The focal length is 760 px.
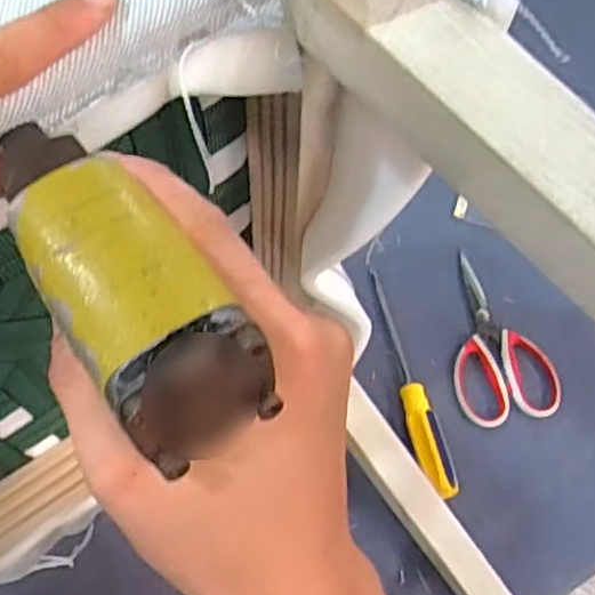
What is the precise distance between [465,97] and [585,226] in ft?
0.198

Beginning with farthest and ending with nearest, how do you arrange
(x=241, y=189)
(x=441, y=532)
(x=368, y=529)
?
(x=368, y=529)
(x=441, y=532)
(x=241, y=189)

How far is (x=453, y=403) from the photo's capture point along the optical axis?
75.0cm

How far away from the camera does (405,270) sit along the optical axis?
2.767 ft

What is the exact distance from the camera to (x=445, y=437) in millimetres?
730

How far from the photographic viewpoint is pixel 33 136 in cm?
27.6

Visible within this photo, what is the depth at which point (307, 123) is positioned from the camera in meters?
0.408

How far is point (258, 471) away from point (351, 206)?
24.9 cm

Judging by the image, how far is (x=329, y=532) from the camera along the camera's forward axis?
0.830ft

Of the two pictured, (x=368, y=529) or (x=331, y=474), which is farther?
(x=368, y=529)

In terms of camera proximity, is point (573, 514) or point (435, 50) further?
point (573, 514)

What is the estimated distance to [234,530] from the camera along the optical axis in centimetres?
23.3

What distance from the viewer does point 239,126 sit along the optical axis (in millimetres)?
471

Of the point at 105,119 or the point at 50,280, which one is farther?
the point at 105,119

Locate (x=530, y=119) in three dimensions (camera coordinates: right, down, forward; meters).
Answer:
(0.079, -0.060, 0.259)

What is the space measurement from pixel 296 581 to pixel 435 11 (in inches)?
8.05

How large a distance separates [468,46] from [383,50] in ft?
0.099

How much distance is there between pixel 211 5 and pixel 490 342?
0.571 meters

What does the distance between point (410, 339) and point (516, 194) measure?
556 mm

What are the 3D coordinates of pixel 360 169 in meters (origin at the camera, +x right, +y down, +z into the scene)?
(0.035, -0.072, 0.429)

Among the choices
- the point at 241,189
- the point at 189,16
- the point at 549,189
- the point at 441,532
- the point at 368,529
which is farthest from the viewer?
the point at 368,529

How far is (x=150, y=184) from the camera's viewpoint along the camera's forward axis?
24.2 centimetres

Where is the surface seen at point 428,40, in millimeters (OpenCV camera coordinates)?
(47, -92, 273)
